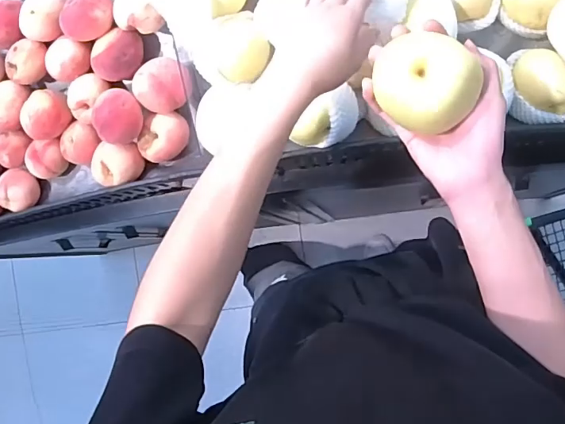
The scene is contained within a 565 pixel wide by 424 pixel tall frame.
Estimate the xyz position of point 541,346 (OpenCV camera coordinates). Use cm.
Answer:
(23.3, 11.6, 38.2)

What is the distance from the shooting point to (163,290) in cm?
39.5

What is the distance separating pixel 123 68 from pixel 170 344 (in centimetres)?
41.5

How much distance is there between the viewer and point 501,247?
15.50 inches

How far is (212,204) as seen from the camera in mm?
410

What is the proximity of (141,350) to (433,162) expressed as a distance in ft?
0.941

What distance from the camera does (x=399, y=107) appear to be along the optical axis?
0.371m

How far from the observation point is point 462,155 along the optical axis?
1.271 feet

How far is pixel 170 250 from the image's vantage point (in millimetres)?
409

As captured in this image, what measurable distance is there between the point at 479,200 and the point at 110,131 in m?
0.455

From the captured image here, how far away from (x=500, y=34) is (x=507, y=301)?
0.404 metres

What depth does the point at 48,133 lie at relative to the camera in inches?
25.79

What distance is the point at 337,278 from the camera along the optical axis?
0.569 metres

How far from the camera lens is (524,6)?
0.537 metres

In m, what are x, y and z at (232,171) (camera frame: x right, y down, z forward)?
(-0.042, -0.035, 0.415)

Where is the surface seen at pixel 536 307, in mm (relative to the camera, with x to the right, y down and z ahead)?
(228, 81, 391)
